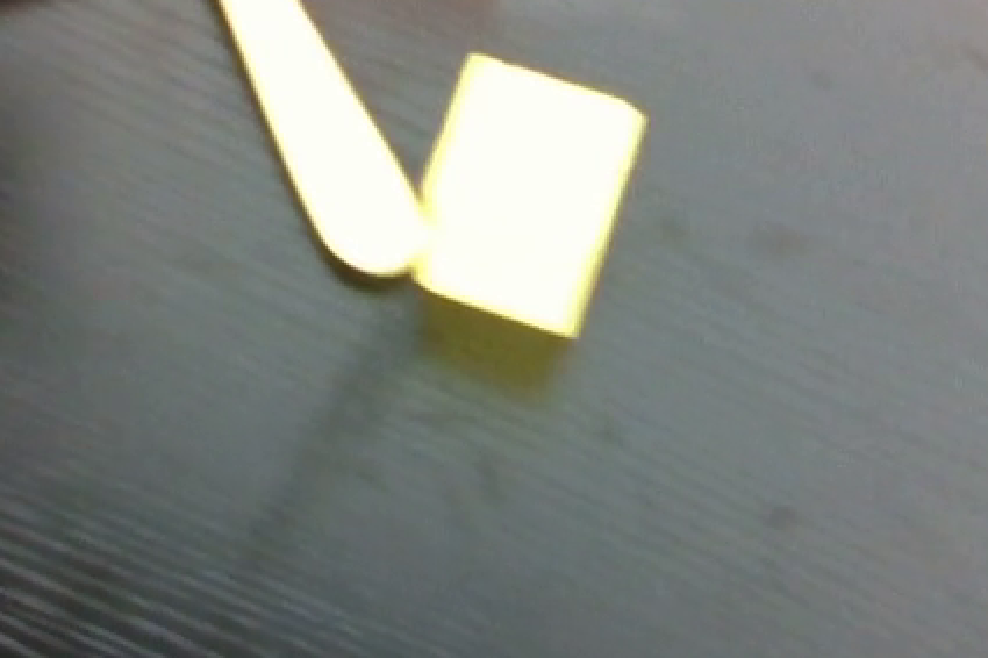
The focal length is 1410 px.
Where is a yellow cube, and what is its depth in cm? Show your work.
Position in the image: (533, 159)
Endpoints: (483, 310), (558, 80)
Size in the image = √((558 − 483)² + (310 − 80)²) = 242 px
Actual size ≈ 5.1 cm
Depth = focal length × actual size ÷ size in the image = 1410 × 5.1 ÷ 242 = 29.7 cm
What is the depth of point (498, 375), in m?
0.305
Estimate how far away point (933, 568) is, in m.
0.294
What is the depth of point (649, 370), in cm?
30.9
